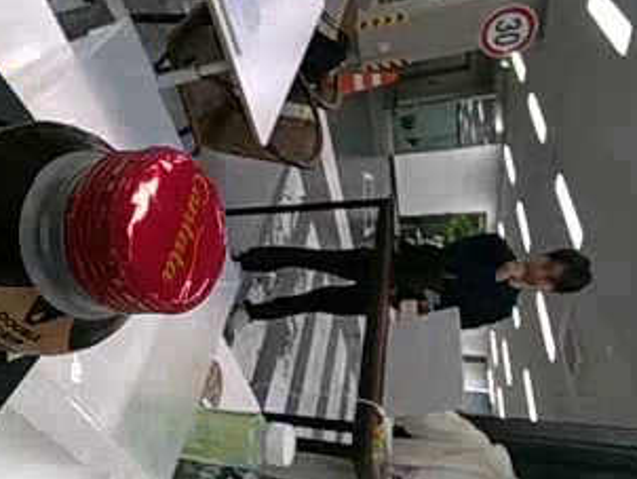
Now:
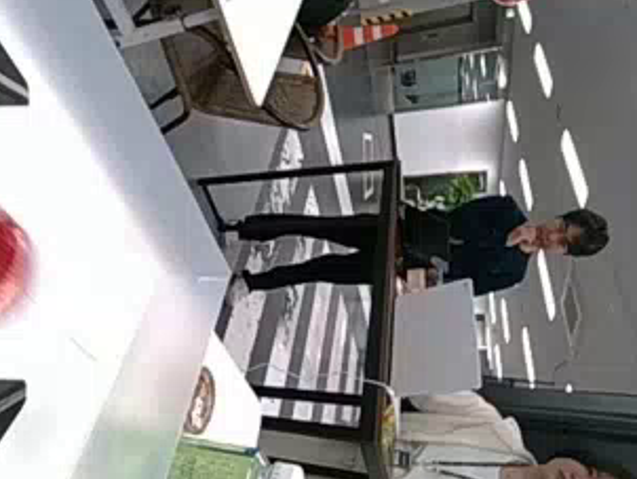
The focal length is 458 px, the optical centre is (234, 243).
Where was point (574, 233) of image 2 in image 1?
[559, 270]
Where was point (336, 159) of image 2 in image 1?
[336, 196]
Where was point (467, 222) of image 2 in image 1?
[460, 259]
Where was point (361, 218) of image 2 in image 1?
[360, 252]
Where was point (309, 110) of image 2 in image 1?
[309, 151]
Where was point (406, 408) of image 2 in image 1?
[398, 434]
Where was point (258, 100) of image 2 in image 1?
[263, 139]
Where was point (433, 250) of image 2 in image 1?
[425, 281]
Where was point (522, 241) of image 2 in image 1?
[510, 277]
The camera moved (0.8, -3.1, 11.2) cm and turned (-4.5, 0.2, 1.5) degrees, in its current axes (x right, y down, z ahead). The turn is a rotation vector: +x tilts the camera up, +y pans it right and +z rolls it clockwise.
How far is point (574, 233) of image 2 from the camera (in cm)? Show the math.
Same point in image 1: (559, 270)
Lens distortion: small
With the camera's turn undone = (559, 270) rotated by (4.5, -0.2, -1.5) degrees = (556, 226)
Shift in x = 556 - 574 = -18 px
Pixels from centre = 556 - 234 = 322 px
Depth = (focal length · move right - pixels from centre · move ahead) / shift = (458 · 0.8 - 322 · 11.2) / (-18) = (366.4 - 3606.4) / (-18) = -3240 / (-18) = 180.0 cm
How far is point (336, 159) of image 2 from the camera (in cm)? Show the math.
Same point in image 1: (336, 196)
Lens distortion: small
With the camera's turn undone = (336, 196) rotated by (4.5, -0.2, -1.5) degrees = (334, 157)
Shift in x = 334 - 336 = -2 px, too small to triangulate
Estimated depth ≈ 559.7 cm
